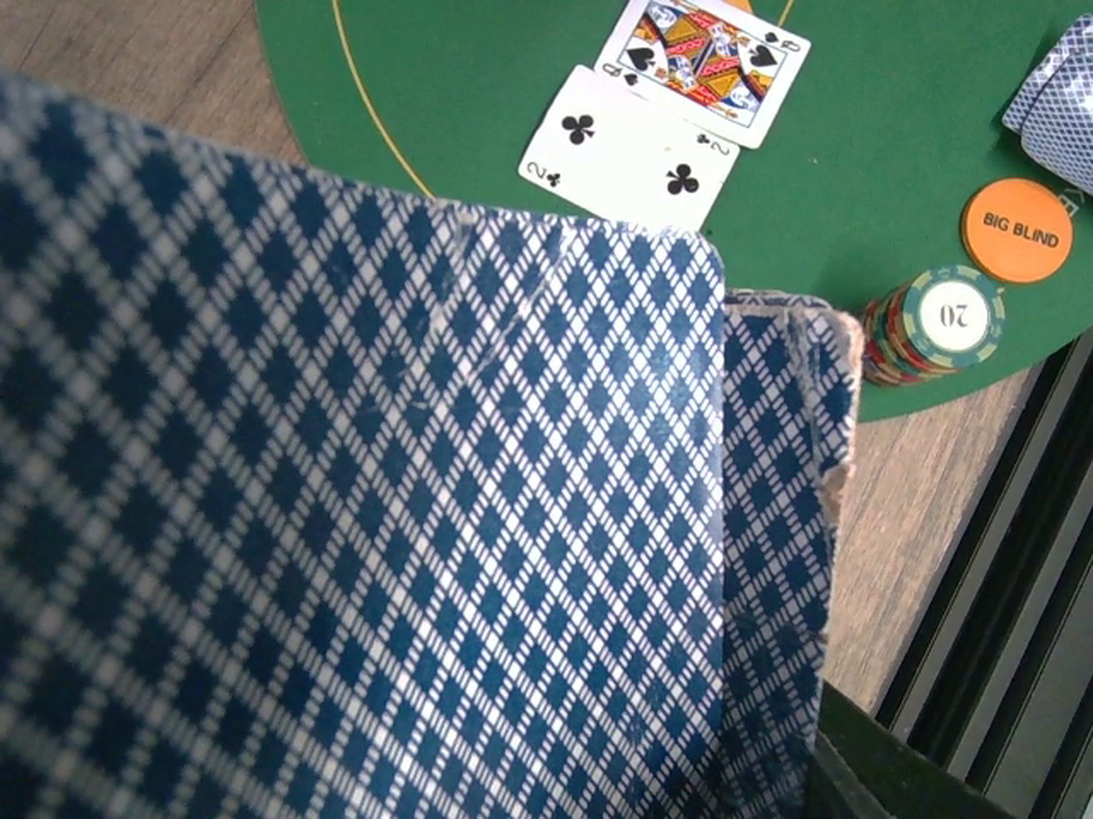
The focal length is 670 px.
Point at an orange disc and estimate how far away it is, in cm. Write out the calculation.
Position in the image: (1018, 231)
Endpoints: (1017, 180), (1017, 282)
Apparent size = 282 - 180 = 102 px
Physical size ~ 4.8 cm
Distance = focal length * physical size / apparent size = 670 * 4.8 / 102 = 31.5 cm
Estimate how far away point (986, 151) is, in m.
0.31
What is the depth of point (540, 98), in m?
0.31
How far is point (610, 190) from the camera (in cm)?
30.1
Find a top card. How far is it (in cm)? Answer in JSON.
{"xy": [707, 60], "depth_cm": 30.8}
